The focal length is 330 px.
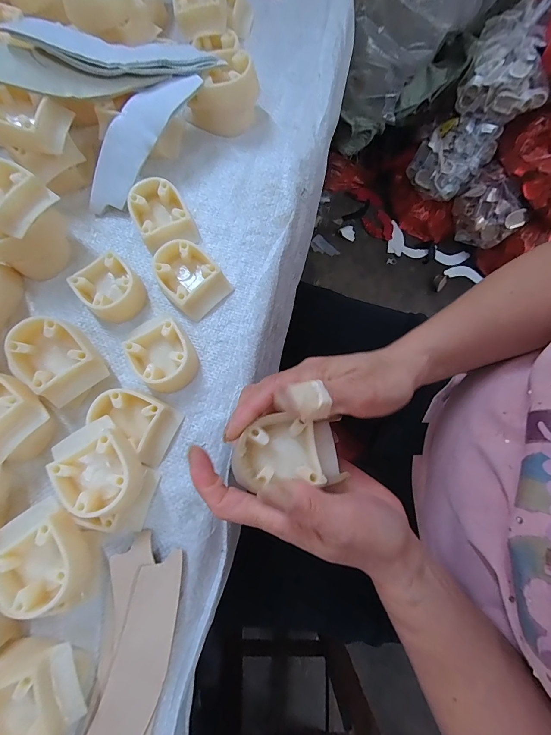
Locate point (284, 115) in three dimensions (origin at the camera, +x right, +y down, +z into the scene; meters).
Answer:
(0.009, -0.246, 0.320)

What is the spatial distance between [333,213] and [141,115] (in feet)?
3.131

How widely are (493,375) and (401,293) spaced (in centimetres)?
87.7

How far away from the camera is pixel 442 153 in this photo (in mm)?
907

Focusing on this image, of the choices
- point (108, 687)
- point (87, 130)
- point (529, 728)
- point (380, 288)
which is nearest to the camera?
point (529, 728)

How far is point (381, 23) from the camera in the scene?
71.8 centimetres

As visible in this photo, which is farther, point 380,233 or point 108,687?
point 380,233

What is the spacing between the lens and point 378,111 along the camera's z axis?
856 millimetres

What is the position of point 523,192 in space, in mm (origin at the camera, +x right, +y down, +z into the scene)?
(665, -469, 880)

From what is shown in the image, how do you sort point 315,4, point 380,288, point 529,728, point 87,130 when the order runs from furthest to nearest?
1. point 380,288
2. point 315,4
3. point 87,130
4. point 529,728

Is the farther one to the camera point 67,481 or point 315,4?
point 315,4

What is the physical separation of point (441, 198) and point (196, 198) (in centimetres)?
97.2

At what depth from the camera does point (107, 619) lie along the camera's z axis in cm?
23.1

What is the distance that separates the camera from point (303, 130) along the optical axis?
1.033 feet

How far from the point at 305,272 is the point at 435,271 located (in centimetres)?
43.1

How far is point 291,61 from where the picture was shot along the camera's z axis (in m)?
0.334

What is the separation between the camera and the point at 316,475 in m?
0.191

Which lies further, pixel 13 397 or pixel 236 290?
pixel 236 290

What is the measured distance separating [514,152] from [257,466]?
3.698 ft

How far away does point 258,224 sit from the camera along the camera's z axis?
11.73 inches

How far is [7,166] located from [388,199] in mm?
1122

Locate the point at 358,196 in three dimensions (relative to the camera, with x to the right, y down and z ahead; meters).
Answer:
(0.282, -0.586, 1.123)

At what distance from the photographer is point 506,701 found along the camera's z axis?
0.627 ft
